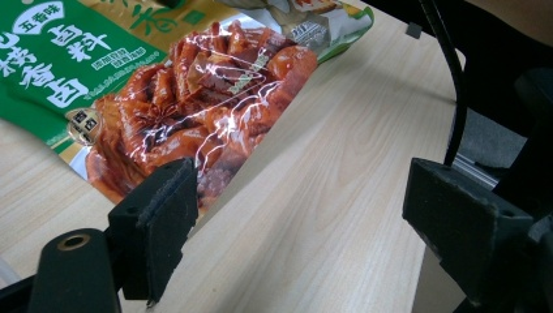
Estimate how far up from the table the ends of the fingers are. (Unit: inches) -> 2.8 inches
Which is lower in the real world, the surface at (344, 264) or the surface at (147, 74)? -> the surface at (344, 264)
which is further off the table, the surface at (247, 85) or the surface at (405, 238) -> the surface at (247, 85)
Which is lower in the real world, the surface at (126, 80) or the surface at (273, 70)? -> the surface at (126, 80)
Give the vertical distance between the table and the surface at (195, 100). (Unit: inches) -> 1.0 inches
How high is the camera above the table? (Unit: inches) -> 6.3 inches
